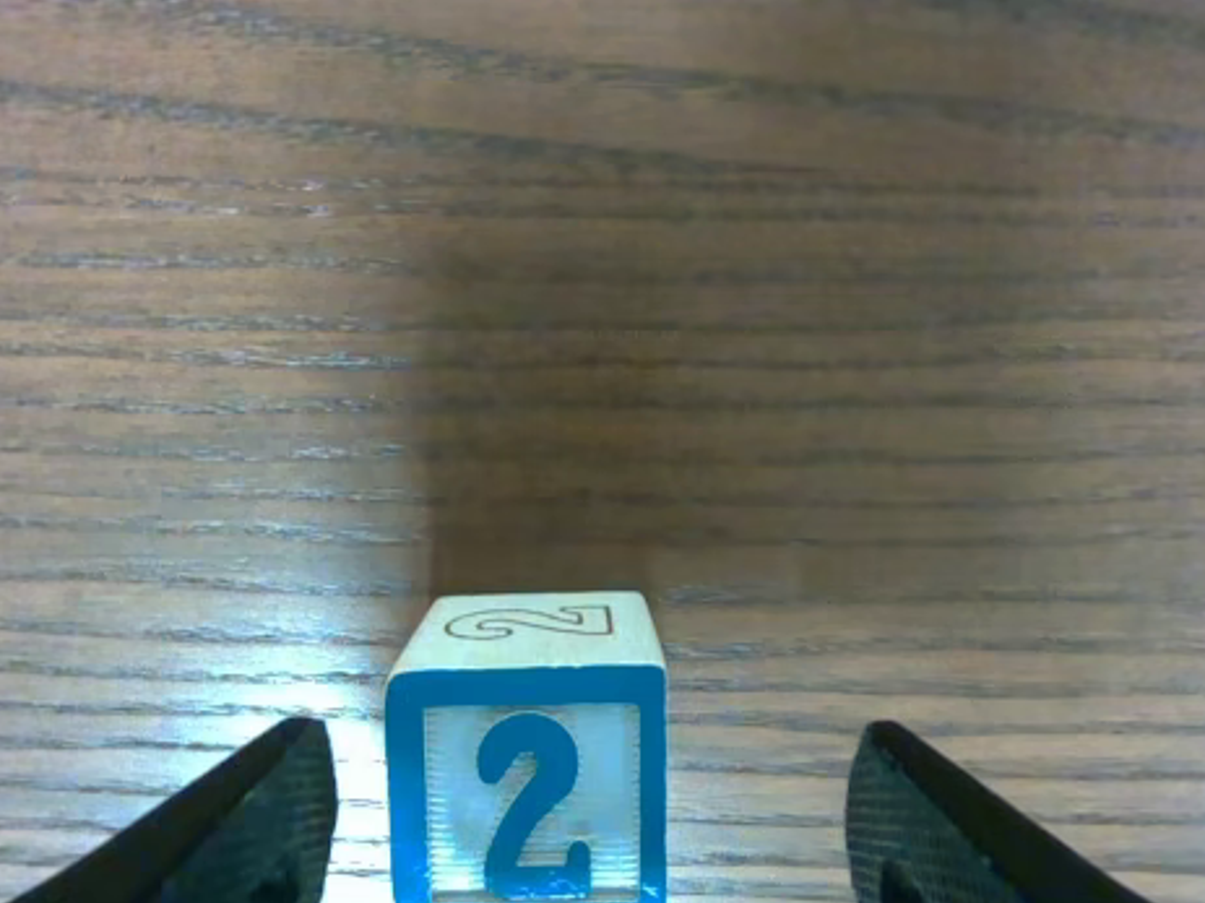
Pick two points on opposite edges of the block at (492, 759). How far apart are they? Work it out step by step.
Actual size ≈ 2.8 cm
Opposite edges: (389, 759), (664, 759)
Apparent size = 664 - 389 = 275 px
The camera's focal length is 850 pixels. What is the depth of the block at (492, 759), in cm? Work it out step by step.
Depth = focal length * actual size / apparent size = 850 * 2.8 / 275 = 8.7 cm
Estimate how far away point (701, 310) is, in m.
0.115
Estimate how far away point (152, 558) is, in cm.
11.8
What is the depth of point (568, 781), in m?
0.085
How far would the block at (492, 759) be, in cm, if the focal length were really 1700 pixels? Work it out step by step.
Depth = focal length * actual size / apparent size = 1700 * 2.8 / 275 = 17.3 cm
